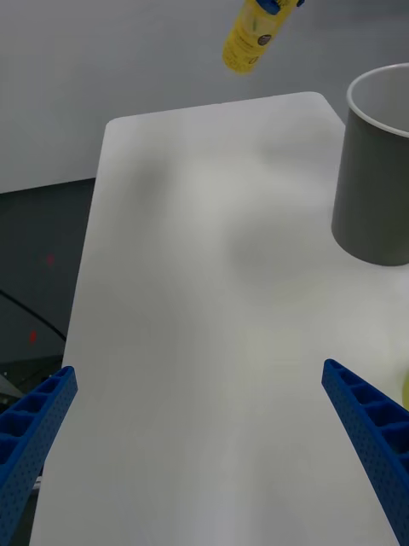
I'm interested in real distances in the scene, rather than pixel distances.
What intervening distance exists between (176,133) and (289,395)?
663mm

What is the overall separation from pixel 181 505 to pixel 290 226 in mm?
449

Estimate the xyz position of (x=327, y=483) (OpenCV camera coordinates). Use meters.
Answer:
(0.134, 0.220, 0.351)

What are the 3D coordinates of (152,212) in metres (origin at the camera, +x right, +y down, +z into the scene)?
(-0.091, -0.118, 0.634)

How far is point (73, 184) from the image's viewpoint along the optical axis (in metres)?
2.005

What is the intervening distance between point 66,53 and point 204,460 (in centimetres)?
173.2

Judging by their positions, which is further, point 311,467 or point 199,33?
point 199,33

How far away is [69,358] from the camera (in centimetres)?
44.5

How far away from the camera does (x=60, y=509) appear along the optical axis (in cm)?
34.3

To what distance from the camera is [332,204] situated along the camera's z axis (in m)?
0.622

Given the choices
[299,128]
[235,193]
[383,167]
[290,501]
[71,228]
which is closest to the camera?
[290,501]

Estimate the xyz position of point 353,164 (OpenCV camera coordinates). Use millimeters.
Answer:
(208, -152, 455)

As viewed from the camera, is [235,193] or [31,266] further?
[31,266]

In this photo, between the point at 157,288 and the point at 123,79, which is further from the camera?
the point at 123,79

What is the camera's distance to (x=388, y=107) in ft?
1.663

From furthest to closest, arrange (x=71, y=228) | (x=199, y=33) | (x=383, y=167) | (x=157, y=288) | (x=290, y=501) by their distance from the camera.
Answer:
1. (x=71, y=228)
2. (x=199, y=33)
3. (x=157, y=288)
4. (x=383, y=167)
5. (x=290, y=501)

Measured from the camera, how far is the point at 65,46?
4.759 ft

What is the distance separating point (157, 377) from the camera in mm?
429

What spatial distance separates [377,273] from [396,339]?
11.4 centimetres

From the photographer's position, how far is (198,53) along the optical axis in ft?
5.129

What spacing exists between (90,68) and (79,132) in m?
0.330

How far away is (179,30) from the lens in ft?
4.837

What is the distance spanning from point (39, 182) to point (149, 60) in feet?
3.048
